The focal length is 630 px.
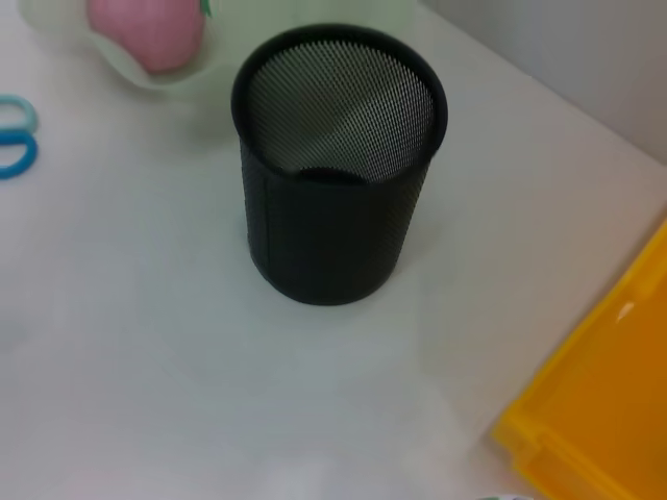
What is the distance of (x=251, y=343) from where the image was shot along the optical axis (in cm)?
30.0

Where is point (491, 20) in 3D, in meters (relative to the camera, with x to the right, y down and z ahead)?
(0.095, -0.146, 0.400)

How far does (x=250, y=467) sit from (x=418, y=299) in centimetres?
11.4

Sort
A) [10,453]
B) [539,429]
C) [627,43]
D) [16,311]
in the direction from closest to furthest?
[539,429]
[10,453]
[16,311]
[627,43]

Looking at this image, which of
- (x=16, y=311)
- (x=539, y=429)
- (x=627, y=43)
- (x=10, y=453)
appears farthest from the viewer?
(x=627, y=43)

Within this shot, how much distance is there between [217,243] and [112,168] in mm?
73

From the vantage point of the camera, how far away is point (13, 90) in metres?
0.360

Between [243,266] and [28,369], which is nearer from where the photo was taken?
[28,369]

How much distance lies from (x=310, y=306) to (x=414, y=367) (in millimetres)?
58

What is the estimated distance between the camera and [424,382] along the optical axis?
0.298 metres

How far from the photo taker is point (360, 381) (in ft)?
0.969

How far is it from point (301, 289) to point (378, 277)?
3.8cm

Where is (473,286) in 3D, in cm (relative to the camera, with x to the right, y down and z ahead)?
(6.9, 1.8, 32.7)

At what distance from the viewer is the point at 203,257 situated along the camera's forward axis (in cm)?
31.9

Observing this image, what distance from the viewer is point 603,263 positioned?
1.121 feet

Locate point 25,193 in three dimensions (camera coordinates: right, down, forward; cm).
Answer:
(-16.2, -3.0, 32.8)

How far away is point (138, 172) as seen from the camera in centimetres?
34.1

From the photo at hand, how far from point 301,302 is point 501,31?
223 millimetres

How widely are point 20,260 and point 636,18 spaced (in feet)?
1.106

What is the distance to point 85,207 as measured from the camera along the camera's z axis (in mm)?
327

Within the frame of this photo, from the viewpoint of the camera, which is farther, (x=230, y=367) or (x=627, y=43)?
(x=627, y=43)

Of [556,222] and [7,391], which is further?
[556,222]

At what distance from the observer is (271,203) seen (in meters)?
0.247
